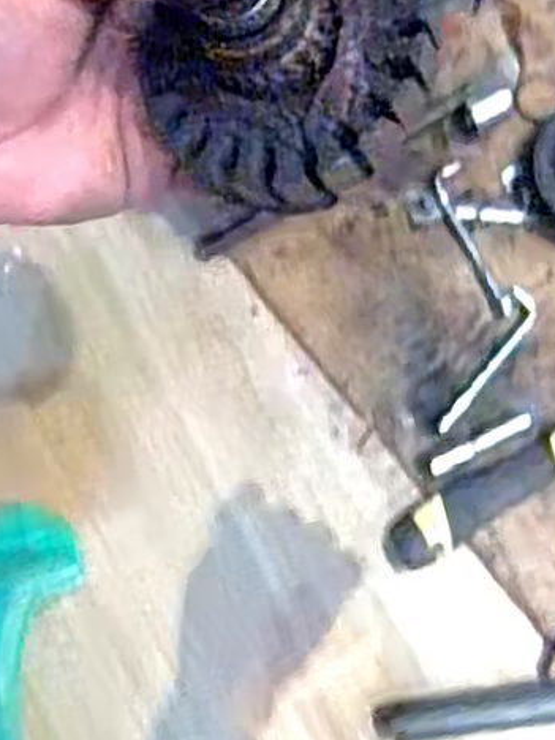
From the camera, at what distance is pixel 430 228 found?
0.773m

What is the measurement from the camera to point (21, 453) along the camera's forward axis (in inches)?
30.62

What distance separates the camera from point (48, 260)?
78.3cm

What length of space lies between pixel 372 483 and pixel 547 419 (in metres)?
0.128

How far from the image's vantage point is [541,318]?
766mm

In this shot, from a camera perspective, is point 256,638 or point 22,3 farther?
point 256,638

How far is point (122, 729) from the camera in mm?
728

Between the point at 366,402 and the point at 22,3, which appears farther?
the point at 366,402

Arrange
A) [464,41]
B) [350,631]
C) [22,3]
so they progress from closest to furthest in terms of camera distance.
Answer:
[22,3]
[350,631]
[464,41]

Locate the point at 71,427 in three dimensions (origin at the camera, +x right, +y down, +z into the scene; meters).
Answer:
(-0.147, 0.041, 0.779)

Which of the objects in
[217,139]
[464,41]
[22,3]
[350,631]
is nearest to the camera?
[22,3]

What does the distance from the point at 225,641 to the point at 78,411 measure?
0.191 metres

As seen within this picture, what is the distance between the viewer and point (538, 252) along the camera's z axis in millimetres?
777

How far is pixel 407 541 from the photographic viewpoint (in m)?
0.736

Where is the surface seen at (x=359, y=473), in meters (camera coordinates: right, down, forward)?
(0.057, 0.071, 0.753)

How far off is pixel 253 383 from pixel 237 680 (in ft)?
0.663

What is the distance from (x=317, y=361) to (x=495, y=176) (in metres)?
0.191

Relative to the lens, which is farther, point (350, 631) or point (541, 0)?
point (541, 0)

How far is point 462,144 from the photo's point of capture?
0.798m

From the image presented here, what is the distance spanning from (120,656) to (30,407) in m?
0.186

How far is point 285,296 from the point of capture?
77.8cm

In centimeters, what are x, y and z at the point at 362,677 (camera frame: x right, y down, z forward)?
(5.6, 20.2, 72.1)

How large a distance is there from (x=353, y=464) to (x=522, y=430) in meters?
0.117
